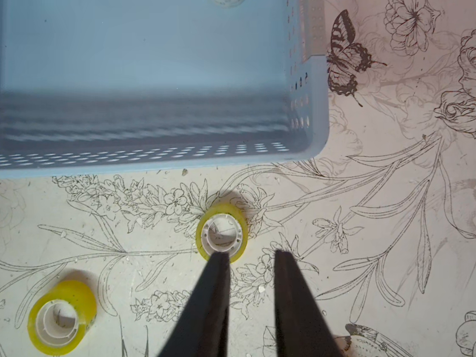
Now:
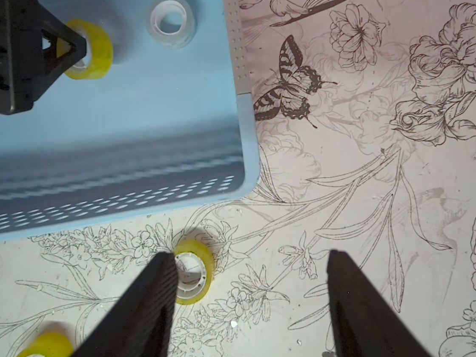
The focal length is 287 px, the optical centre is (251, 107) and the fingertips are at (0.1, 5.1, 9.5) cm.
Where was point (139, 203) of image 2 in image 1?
[178, 156]
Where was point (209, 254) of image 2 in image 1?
[244, 219]
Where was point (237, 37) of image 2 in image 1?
out of view
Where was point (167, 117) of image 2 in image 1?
[213, 76]
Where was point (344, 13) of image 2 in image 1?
out of view
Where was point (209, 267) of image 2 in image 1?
[244, 231]
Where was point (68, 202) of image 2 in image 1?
[103, 151]
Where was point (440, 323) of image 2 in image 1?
[460, 307]
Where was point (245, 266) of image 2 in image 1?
[278, 234]
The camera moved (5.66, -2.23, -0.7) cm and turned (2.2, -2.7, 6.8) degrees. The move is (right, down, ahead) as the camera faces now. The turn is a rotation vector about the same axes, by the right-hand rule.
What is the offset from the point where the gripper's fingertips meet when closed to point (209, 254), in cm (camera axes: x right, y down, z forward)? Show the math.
Match in image 1: (244, 219)
Lens distortion: small
Without the rotation = (244, 219) rotated by (-2.2, 2.7, -6.8) degrees = (272, 231)
Parallax in x = 272 - 209 = 63 px
Pixels from centre = 272 - 251 = 21 px
Depth = (focal length * move right - pixels from centre * move ahead) / parallax = (287 * 5.66 - 21 * (-0.7)) / 63 = (1624.42 - (-14.7)) / 63 = 1639.12 / 63 = 26.0 cm
Right of the camera ~ -3.8 cm
Down from the camera ~ 12.4 cm
Offset = (right, down, depth) - fingertips = (-3.8, 12.4, 26.0) - (0.1, 5.1, 9.5) = (-3.9, 7.3, 16.5) cm
Is that point where the fingertips would close? no
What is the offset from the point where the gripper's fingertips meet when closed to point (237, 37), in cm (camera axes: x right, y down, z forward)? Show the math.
Match in image 1: out of view, so can't triangulate
Estimated depth ~ 20.6 cm
Right of the camera ~ -1.0 cm
Down from the camera ~ -4.7 cm
Offset = (right, down, depth) - fingertips = (-1.0, -4.7, 20.6) - (0.1, 5.1, 9.5) = (-1.1, -9.8, 11.1) cm
Is that point where the fingertips would close? no
